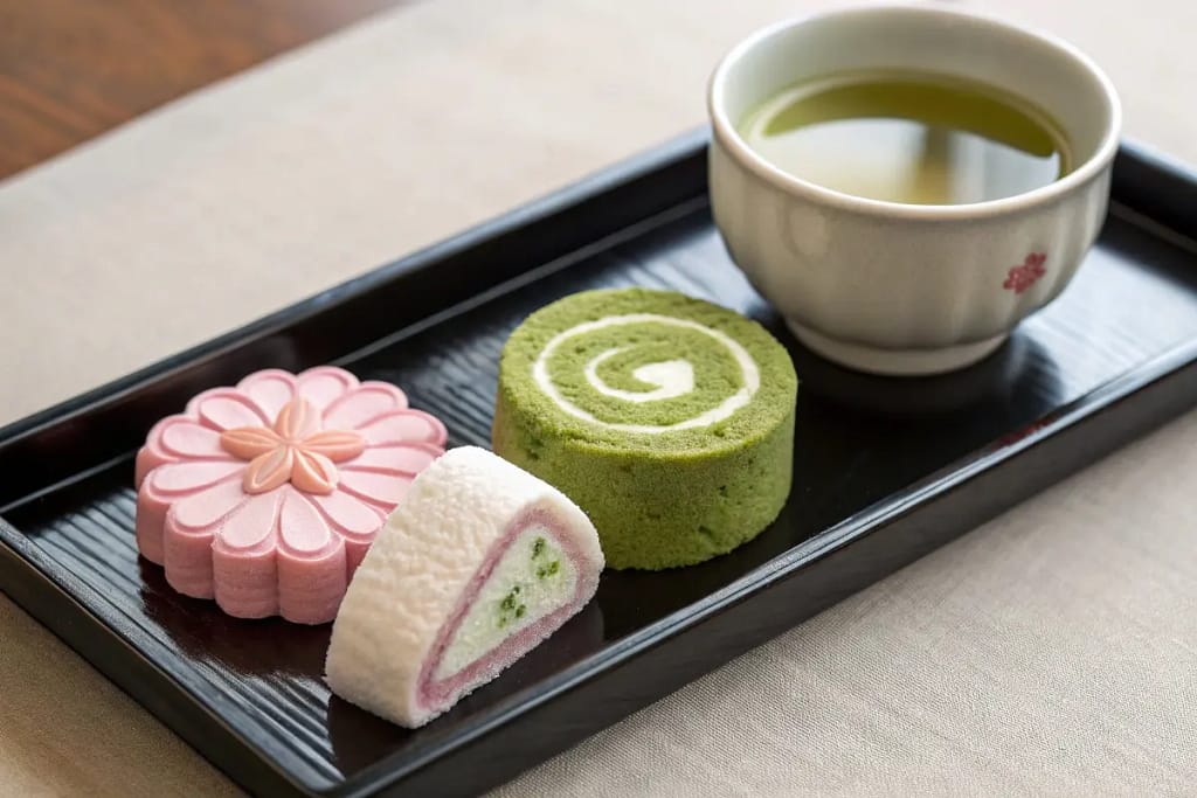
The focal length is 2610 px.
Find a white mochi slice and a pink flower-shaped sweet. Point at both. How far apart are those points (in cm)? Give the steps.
White mochi slice: at (459, 588), depth ≈ 40.5 cm
Pink flower-shaped sweet: at (278, 488), depth ≈ 43.9 cm
Offset in the image plane ≈ 3.5 cm
Depth offset = 43.9 - 40.5 = 3.4 cm
Distance = √(offset in the image plane² + depth offset²) = √(3.5² + 3.4²) = 4.9 cm
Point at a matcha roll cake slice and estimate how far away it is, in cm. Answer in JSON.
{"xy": [652, 420], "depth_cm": 44.4}
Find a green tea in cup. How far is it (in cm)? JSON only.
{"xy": [908, 138], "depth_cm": 49.9}
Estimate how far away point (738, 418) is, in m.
0.444
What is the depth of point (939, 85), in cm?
51.1
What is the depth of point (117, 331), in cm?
51.6
